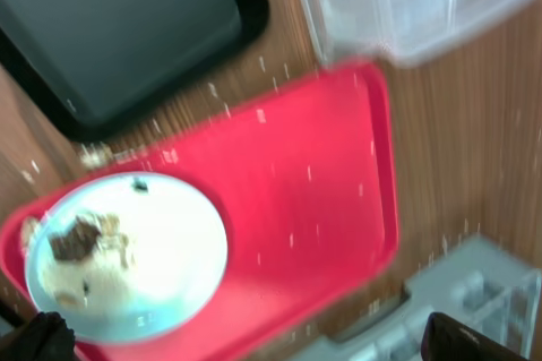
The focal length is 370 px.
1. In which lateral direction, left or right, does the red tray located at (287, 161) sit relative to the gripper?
right
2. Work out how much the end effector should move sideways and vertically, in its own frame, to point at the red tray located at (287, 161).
4.4 cm right; 6.3 cm down
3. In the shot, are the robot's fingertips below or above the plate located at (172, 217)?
below
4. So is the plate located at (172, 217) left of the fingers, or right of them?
left
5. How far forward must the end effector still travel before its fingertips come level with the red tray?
~30.2 cm
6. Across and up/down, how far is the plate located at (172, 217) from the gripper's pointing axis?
7.3 cm left; 10.1 cm down
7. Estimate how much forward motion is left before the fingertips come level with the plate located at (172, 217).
~24.6 cm
